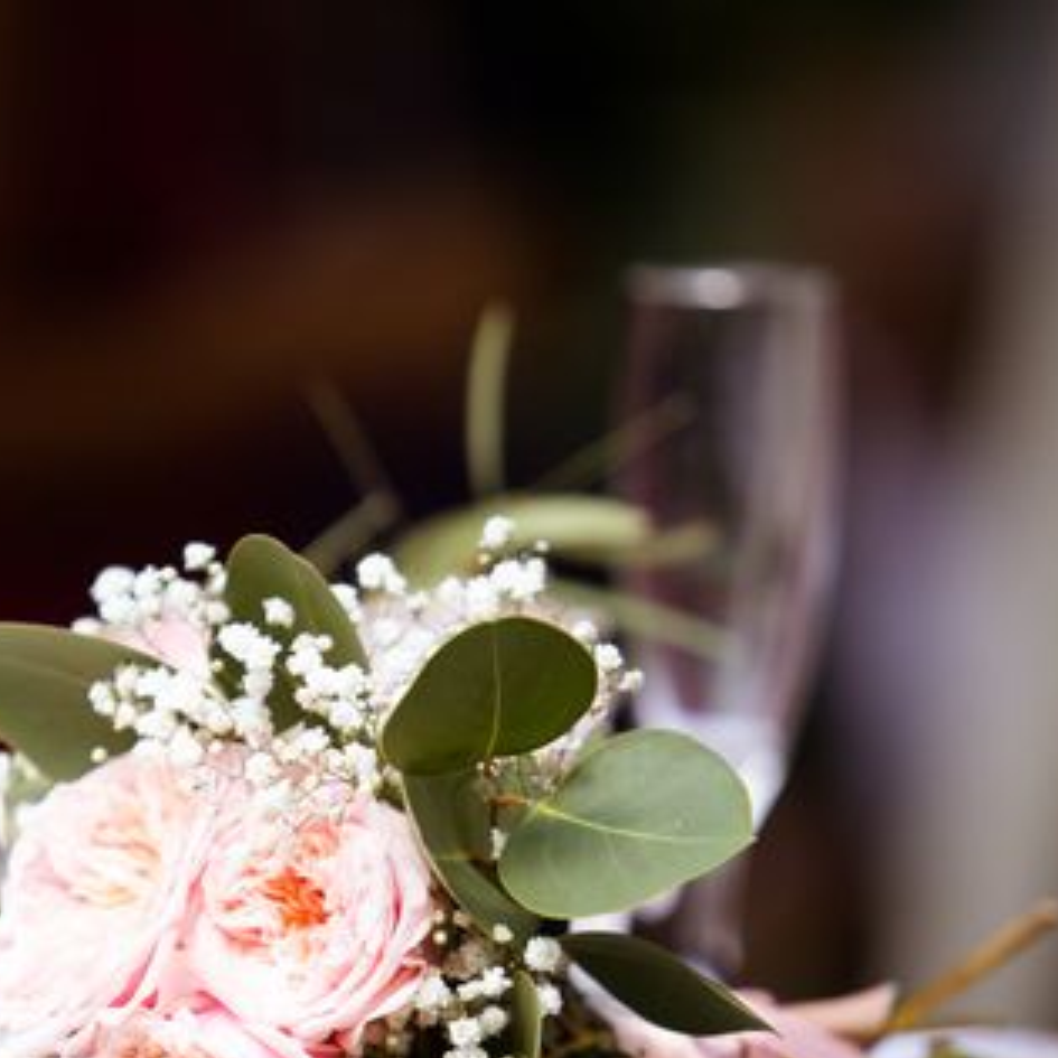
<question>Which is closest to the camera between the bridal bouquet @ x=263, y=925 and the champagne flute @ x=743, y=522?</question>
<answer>The bridal bouquet</answer>
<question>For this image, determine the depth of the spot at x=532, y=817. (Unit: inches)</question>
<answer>About 42.6 inches</answer>
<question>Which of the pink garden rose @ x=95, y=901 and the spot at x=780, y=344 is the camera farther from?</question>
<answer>The spot at x=780, y=344</answer>
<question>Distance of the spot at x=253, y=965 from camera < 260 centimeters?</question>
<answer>Yes</answer>
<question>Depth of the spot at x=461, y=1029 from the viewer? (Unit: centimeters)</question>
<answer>About 106.8 centimeters</answer>
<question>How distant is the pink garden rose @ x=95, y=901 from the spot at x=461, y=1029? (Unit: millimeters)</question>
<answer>About 93 millimeters</answer>
